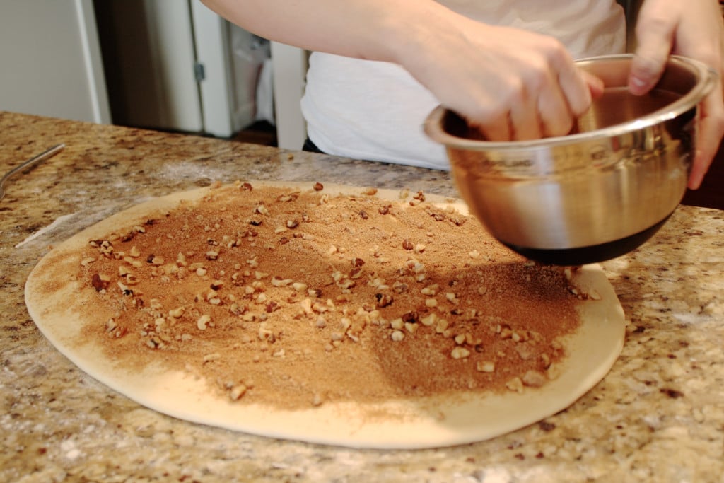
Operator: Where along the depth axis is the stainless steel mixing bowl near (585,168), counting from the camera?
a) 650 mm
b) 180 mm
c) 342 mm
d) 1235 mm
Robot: a)
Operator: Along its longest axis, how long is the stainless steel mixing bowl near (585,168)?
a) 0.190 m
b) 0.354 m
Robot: a)
